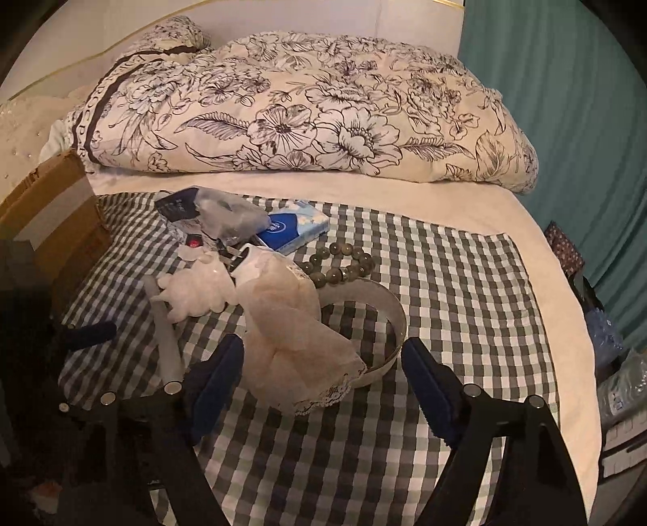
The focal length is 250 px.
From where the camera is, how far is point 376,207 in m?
0.312

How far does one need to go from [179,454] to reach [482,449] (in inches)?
3.11

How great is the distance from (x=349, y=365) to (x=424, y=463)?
0.095 m

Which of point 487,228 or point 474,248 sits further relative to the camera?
point 487,228

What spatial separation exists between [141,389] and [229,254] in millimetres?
138

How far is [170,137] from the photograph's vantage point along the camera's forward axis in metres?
0.315

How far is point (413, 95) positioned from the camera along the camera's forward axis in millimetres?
325

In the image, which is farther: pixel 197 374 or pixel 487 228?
pixel 487 228

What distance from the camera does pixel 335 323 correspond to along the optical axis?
201 mm

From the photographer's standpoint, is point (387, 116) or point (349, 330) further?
point (387, 116)

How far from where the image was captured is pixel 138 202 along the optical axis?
0.308m

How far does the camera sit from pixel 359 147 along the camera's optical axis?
33.2 cm

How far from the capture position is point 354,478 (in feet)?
0.384

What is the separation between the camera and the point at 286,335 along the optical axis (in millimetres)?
124

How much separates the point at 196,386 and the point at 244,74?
1.518ft

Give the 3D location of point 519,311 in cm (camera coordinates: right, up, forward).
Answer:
(19.6, -4.0, 19.1)

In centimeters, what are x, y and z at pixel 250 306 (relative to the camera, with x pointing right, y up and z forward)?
(-4.1, -1.9, 13.8)
